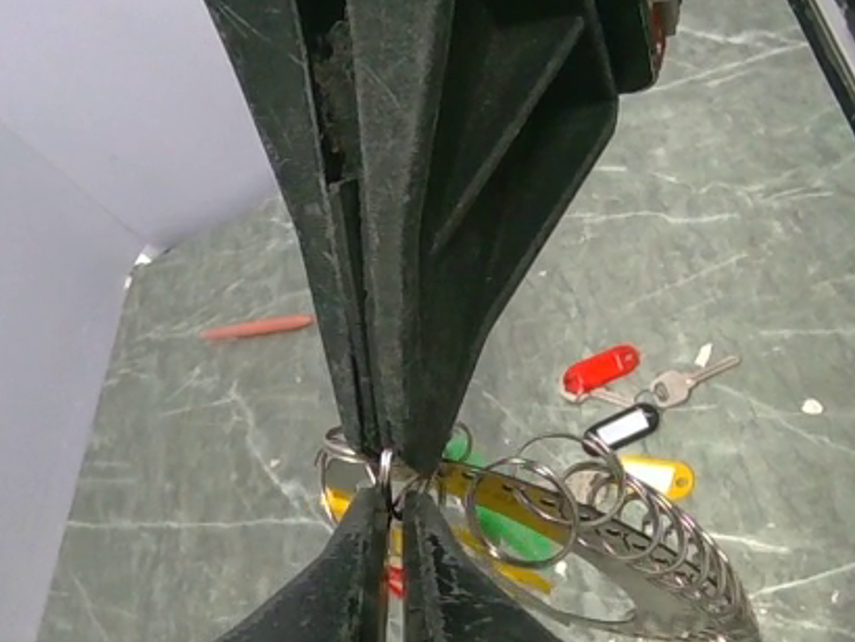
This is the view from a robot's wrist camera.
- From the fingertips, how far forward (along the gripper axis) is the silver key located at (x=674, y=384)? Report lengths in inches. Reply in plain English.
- Roughly 9.5 inches ahead of the tips.
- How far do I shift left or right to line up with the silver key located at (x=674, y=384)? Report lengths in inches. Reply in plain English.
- Something like 6.0 inches to the right.
